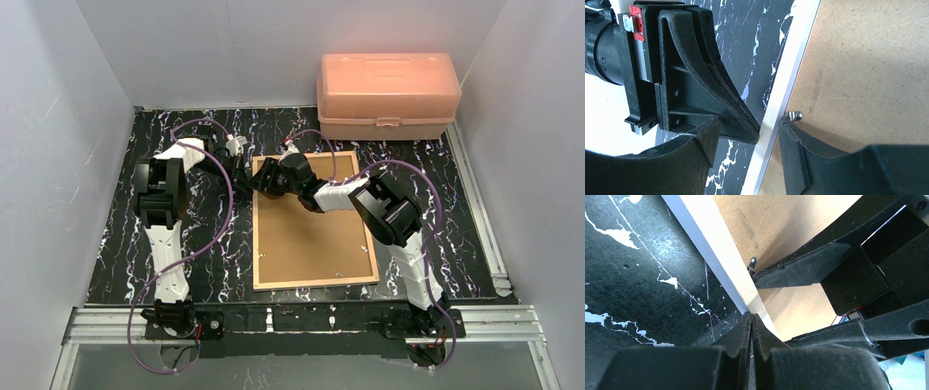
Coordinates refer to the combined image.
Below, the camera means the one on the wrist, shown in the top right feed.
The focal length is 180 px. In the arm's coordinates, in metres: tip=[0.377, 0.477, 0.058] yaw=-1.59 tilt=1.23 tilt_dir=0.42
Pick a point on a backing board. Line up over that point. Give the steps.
Backing board: at (869, 61)
Spot straight below the gripper: (747, 120)
Offset right in the image ≈ 0.085 m
Offset up in the image ≈ 0.034 m
Image right, in the arm's axes = (cos(yaw), sin(yaw)) = (cos(-1.59), sin(-1.59)) = (-0.019, -1.000)
Image up, in the arm's axes = (-sin(yaw), cos(yaw)) = (1.000, -0.019)
Move = offset right × image right + offset up × image up = 0.085 × (-0.019, -1.000) + 0.034 × (1.000, -0.019) = (0.032, -0.086) m
New position = tip + move = (0.377, 0.477) + (0.032, -0.086) = (0.409, 0.391) m
Length of the move = √(0.032² + (-0.086)²) = 0.092 m
Lined up before moving (within 0.02 m)? 0.092 ≥ 0.02, so no
